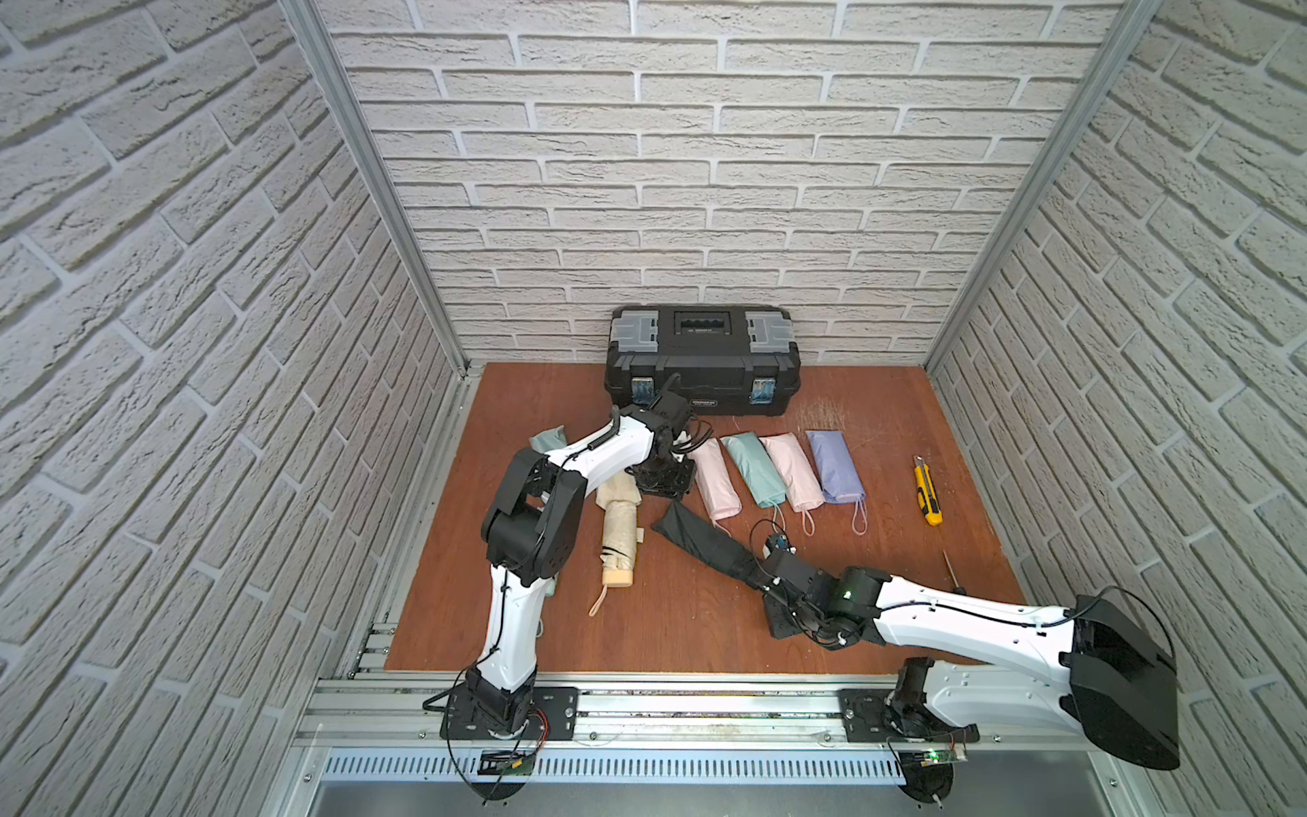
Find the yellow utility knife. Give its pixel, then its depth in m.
(928, 496), 0.984 m
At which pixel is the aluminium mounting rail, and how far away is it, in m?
(619, 714), 0.767 m
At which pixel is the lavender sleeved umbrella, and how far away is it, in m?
(838, 474), 0.999 m
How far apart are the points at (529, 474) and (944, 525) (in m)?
0.814
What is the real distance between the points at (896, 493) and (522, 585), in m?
0.768
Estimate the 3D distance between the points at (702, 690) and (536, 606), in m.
0.350
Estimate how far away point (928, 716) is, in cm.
63.9
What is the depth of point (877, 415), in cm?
113.4
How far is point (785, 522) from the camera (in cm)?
95.6
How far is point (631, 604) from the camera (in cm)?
86.9
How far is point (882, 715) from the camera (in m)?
0.746
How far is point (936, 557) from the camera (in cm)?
92.2
